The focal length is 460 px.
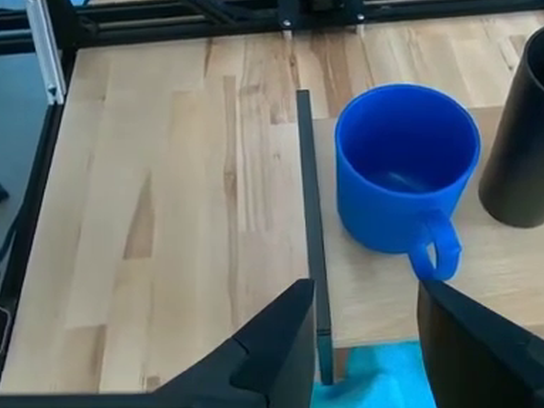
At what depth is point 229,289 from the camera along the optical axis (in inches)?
19.34

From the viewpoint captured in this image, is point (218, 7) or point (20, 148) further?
point (20, 148)

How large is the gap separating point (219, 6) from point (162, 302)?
435 millimetres

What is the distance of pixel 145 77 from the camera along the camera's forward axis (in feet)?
2.234

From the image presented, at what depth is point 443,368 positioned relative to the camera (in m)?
0.084

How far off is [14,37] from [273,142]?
44.1 cm

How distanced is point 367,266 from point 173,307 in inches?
9.48

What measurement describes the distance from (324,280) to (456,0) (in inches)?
23.14

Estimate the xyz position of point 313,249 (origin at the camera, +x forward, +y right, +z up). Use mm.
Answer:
(307, 28, -30)

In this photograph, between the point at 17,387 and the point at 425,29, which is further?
the point at 425,29

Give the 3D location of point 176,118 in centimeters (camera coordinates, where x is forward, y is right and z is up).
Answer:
(63.0, -12.3, 11.2)

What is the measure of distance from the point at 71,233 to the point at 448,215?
0.434 meters

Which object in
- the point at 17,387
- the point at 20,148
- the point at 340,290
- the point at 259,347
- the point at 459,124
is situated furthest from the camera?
the point at 20,148

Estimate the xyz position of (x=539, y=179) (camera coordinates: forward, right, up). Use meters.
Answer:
(0.276, 0.170, 0.016)

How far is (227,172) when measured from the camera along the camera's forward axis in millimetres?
573

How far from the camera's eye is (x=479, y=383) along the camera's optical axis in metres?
0.069

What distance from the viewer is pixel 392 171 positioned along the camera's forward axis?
1.123ft

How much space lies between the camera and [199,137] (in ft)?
1.998

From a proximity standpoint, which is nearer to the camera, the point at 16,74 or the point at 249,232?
the point at 249,232

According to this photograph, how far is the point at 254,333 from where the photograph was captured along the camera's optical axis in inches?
2.98

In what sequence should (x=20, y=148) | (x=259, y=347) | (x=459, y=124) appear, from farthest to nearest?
(x=20, y=148) → (x=459, y=124) → (x=259, y=347)

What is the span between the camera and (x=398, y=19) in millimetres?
689

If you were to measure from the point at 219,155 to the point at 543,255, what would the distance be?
1.284 feet
